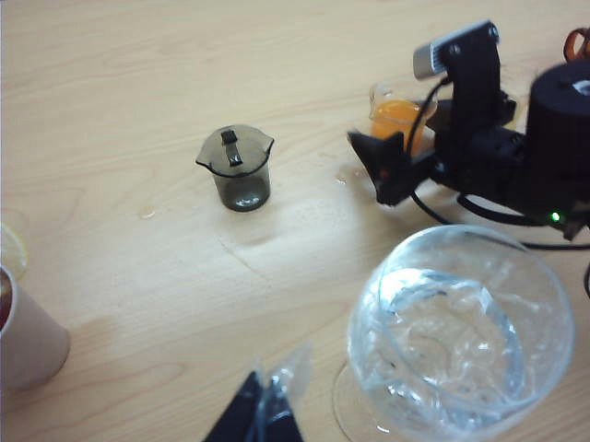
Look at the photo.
required lateral move for the cup located at (33, 341):
Left
